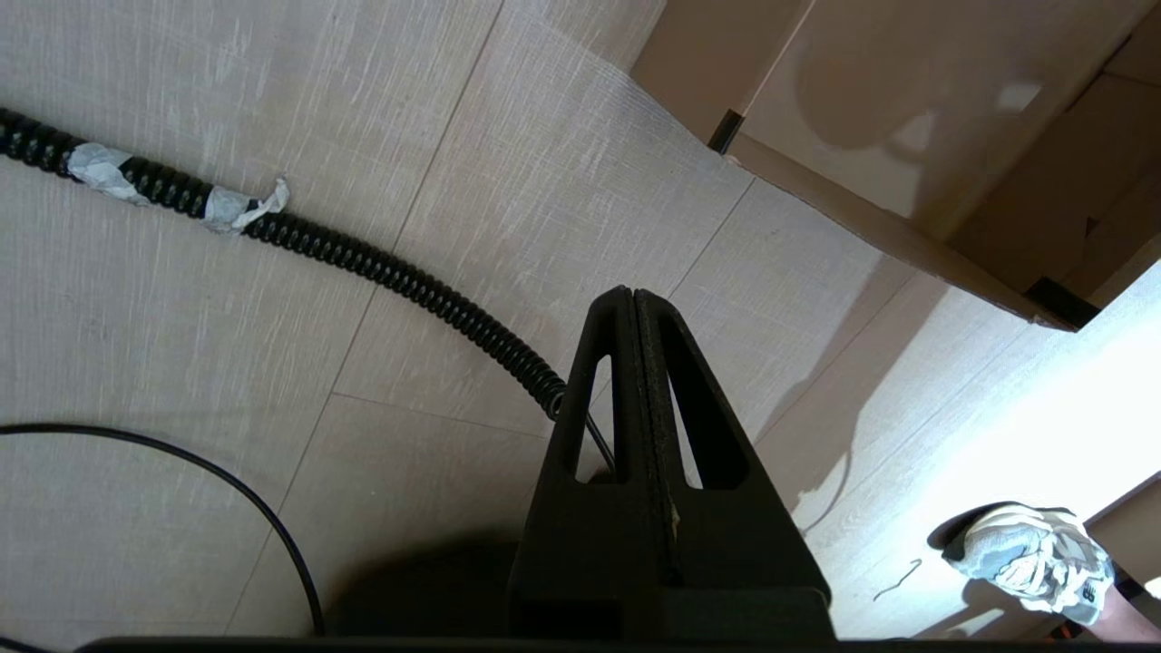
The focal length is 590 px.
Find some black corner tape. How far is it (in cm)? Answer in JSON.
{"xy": [731, 121], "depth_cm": 24.5}
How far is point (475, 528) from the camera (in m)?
0.56
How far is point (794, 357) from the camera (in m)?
0.53
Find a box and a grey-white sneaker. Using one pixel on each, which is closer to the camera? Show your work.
Box: at (941, 119), depth: about 39.9 cm
Grey-white sneaker: at (1026, 547), depth: about 78.3 cm
Depths: 39.9 < 78.3
Closer to the camera: box
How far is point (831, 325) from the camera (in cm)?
51.0
